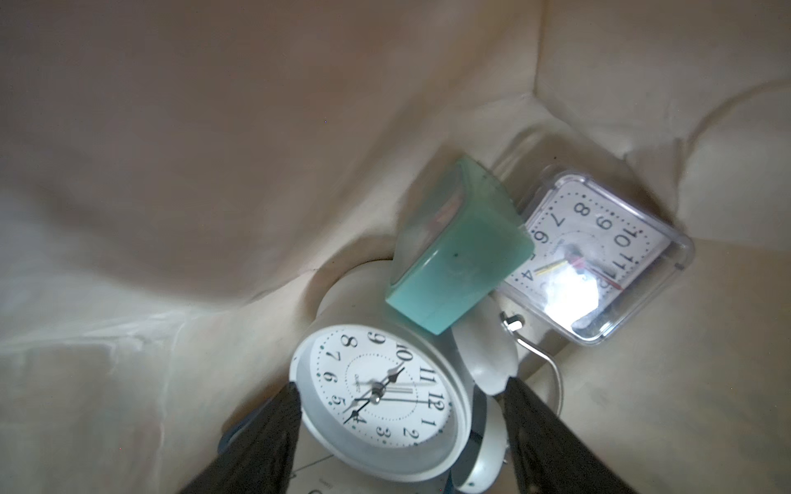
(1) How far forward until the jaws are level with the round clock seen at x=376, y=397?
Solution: Estimated 0.047 m.
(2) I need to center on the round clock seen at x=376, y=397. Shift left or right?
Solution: I'm going with left.
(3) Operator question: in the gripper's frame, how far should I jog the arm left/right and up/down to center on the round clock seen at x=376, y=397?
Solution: It's 0.014 m left and 0.064 m down in the gripper's frame.
